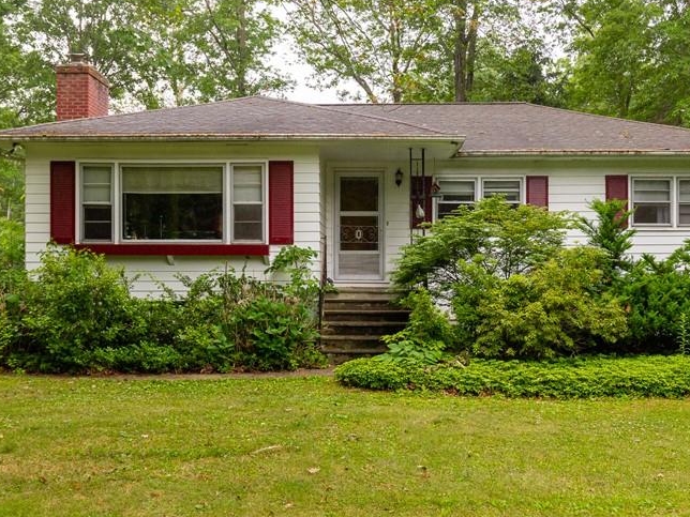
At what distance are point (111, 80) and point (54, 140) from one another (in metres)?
16.3

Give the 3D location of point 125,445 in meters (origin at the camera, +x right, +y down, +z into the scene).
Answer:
(-1.79, 1.53, 5.07)

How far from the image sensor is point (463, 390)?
700 centimetres

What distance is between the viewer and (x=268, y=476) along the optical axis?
4.34m

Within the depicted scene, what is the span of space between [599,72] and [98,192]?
16.4m

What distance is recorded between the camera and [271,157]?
33.3ft

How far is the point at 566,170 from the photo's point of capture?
37.2 ft

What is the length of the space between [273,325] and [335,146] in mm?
3381

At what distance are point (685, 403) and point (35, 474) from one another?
20.5ft

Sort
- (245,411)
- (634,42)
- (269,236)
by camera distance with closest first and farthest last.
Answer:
(245,411), (269,236), (634,42)

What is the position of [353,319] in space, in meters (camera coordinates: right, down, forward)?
(0.14, 1.00, 10.04)

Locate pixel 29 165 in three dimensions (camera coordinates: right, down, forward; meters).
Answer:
(-5.34, -1.60, 10.39)

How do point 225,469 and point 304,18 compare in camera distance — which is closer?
point 225,469

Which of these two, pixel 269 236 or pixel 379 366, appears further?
pixel 269 236

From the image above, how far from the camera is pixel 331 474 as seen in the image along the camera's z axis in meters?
4.36

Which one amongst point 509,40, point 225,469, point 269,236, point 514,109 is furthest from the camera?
point 509,40

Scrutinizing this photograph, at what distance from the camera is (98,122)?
10584 millimetres

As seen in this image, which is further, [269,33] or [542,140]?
[269,33]

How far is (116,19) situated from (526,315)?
73.4 ft

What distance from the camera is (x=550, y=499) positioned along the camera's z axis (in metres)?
3.89

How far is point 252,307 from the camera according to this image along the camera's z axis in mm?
8921

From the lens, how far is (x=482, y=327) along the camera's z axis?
26.1 feet

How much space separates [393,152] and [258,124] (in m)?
2.53
